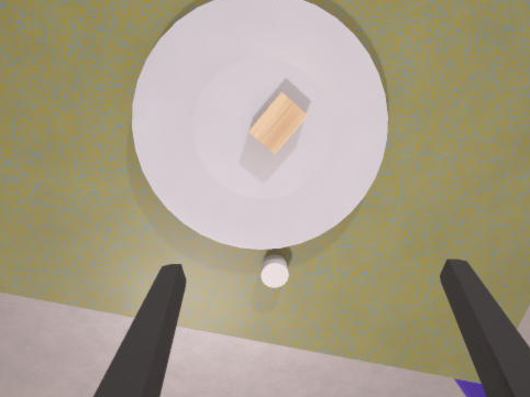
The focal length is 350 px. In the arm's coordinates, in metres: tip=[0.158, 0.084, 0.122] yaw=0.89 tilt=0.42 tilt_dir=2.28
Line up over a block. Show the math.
Block: pixel (277, 122)
Going straight down, the gripper lands at: (279, 163)
Error right in the picture ~ -0.001 m
Error up in the picture ~ 0.035 m
Picture right, in the arm's axes = (cos(yaw), sin(yaw)) = (cos(0.89), sin(0.89)) = (0.629, 0.777)
Picture up, in the arm's axes = (-sin(yaw), cos(yaw)) = (-0.777, 0.629)
Move = error right * picture right + error up * picture up = -0.001 * (0.629, 0.777) + 0.035 * (-0.777, 0.629) = (-0.028, 0.021) m
New position = tip + move = (0.158, 0.084) + (-0.028, 0.021) = (0.130, 0.105) m
Length of the move = sqrt((-0.028)**2 + 0.021**2) = 0.035 m
Already lined up (within 0.02 m)? 0.035 >= 0.02, so no
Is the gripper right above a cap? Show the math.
Cap: pixel (274, 271)
Going straight down, the gripper lands at: (279, 163)
Error right in the picture ~ -0.007 m
Error up in the picture ~ -0.095 m
Picture right, in the arm's axes = (cos(yaw), sin(yaw)) = (cos(0.89), sin(0.89)) = (0.629, 0.777)
Picture up, in the arm's axes = (-sin(yaw), cos(yaw)) = (-0.777, 0.629)
Move = error right * picture right + error up * picture up = -0.007 * (0.629, 0.777) + (-0.095) * (-0.777, 0.629) = (0.069, -0.065) m
New position = tip + move = (0.158, 0.084) + (0.069, -0.065) = (0.227, 0.019) m
Length of the move = sqrt(0.069**2 + (-0.065)**2) = 0.095 m
Lined up (within 0.02 m)? 0.095 >= 0.02, so no
